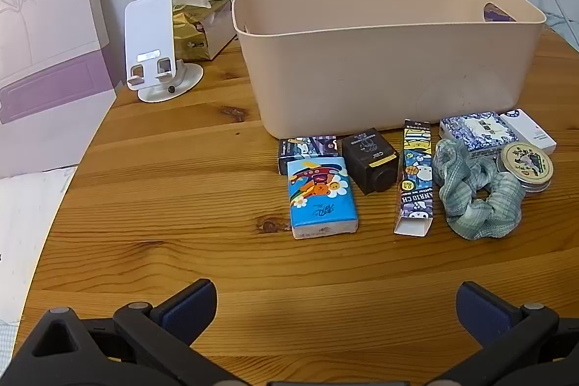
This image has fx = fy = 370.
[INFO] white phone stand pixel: (154,48)
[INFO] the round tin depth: 284 mm
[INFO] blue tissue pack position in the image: (321,198)
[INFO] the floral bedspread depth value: No floral bedspread in view
